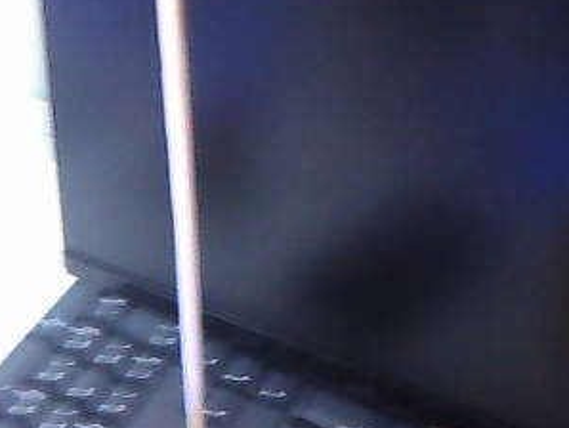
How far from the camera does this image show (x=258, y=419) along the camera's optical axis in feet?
1.302

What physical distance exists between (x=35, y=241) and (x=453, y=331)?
1.119ft

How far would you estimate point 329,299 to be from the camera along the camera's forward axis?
350mm

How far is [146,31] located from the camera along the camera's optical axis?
331mm

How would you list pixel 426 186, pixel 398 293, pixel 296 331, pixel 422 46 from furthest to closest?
pixel 296 331 > pixel 398 293 > pixel 426 186 > pixel 422 46

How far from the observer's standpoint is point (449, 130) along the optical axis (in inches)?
11.06

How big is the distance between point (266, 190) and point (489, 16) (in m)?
0.120

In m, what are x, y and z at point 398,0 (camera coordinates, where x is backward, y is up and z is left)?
(-0.266, 0.066, -0.036)

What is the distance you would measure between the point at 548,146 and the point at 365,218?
0.255 feet

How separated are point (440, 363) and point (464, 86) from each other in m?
0.116

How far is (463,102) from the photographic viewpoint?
27.3cm

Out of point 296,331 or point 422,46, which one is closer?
point 422,46

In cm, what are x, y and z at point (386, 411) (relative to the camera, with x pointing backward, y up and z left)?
(-38.8, -8.5, -4.4)

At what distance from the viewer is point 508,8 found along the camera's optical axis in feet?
0.817

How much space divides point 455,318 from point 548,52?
111mm

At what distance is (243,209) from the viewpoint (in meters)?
0.351

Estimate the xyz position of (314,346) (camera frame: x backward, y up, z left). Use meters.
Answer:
(-0.371, -0.055, -0.012)

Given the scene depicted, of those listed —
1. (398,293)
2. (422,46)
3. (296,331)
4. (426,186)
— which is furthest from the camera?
(296,331)

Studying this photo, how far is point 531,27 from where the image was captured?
24.8cm

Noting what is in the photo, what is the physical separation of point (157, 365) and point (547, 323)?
0.197 m

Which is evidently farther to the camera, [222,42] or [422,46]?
[222,42]

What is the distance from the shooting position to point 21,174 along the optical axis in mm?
567
